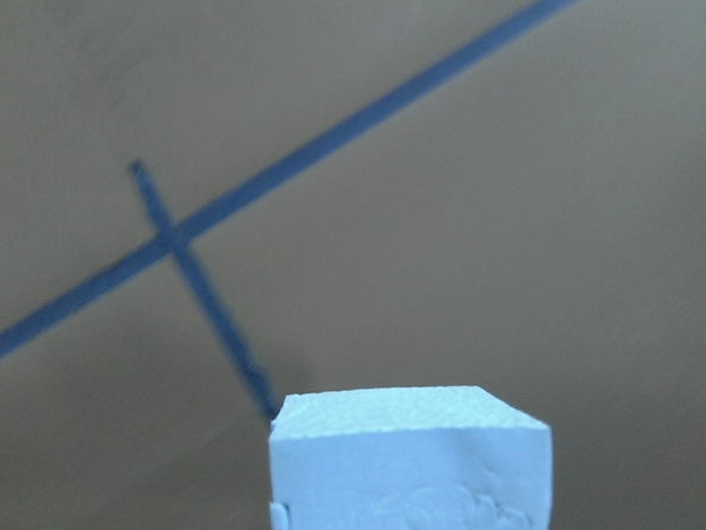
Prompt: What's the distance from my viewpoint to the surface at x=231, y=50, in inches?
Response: 9.9in

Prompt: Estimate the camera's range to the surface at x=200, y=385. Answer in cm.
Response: 23.8cm

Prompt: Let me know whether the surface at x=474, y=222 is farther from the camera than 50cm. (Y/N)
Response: N

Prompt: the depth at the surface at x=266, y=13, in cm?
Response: 25.6cm

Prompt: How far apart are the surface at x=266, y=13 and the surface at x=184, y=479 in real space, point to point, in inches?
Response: 8.4in

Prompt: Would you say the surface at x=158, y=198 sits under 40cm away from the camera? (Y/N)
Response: Y

